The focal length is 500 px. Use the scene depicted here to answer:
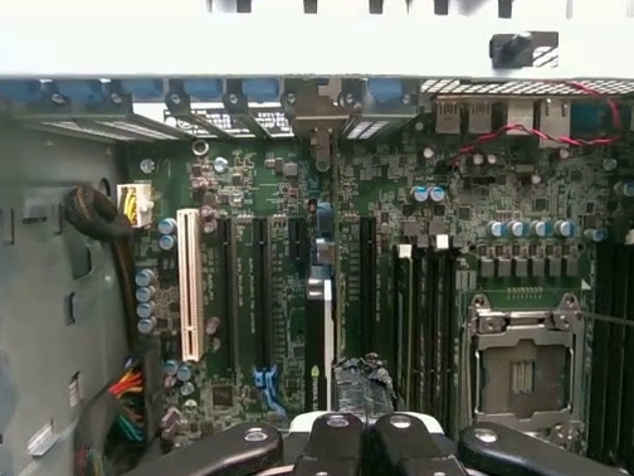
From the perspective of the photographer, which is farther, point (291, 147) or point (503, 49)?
point (291, 147)

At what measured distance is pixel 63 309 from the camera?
0.750 feet

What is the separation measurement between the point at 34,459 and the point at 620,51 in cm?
25.5

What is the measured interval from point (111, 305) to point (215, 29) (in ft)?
0.64

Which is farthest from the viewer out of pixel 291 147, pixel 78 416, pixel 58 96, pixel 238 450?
pixel 291 147

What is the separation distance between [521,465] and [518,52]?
10.5 centimetres

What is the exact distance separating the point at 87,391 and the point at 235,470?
18.9 centimetres

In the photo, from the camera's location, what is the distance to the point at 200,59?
0.14 m

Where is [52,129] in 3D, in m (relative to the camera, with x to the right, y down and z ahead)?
(-0.110, -0.045, 0.208)

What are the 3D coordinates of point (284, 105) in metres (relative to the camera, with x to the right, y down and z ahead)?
(-0.011, -0.047, 0.176)

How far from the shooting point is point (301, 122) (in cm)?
19.3

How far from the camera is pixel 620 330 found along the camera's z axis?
295 mm

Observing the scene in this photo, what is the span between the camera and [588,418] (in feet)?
0.99

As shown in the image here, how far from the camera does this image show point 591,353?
0.30 meters

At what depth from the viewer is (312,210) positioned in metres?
0.29

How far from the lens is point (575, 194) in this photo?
288mm

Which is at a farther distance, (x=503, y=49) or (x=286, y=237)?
(x=286, y=237)

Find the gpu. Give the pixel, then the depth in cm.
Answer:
[317,333], 22.5 cm
